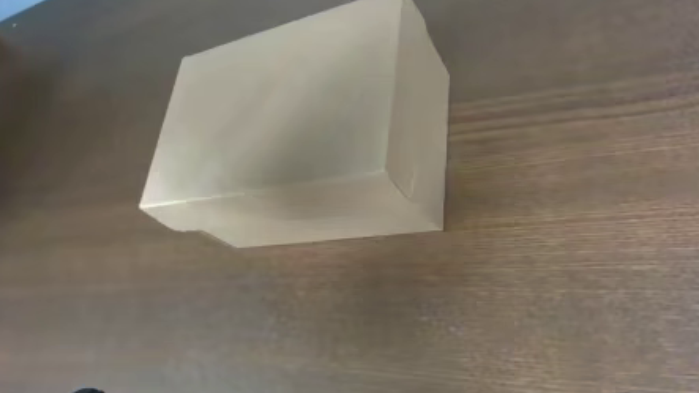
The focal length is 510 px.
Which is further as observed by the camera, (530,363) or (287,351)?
(287,351)

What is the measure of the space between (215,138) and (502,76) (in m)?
0.22

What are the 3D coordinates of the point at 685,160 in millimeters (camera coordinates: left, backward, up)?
(-202, -303, 22)

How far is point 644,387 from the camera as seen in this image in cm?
26.7

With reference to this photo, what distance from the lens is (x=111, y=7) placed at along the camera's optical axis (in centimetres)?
76.6

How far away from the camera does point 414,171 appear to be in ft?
1.06

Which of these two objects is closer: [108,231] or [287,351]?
[287,351]

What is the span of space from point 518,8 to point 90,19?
0.66 metres

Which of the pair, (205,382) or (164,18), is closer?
(205,382)

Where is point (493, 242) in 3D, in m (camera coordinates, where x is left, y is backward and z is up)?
(-0.097, -0.341, -0.031)

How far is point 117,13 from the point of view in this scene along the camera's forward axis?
29.55 inches

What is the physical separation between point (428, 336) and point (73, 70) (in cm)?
66.8

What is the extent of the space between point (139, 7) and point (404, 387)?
2.101 ft

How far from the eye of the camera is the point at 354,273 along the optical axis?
0.39 m

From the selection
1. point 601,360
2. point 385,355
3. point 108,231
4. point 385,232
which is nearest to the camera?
point 601,360

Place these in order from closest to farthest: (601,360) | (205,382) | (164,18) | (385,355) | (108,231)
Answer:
(601,360), (385,355), (205,382), (108,231), (164,18)

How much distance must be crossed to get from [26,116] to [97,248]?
0.34 m

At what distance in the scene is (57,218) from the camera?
2.023ft

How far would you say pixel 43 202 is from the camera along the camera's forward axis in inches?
25.49

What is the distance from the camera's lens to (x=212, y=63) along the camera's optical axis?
15.73 inches

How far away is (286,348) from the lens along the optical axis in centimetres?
38.7

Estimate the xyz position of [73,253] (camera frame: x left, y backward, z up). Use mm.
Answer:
(308, -573, -64)

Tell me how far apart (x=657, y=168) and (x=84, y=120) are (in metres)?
0.65
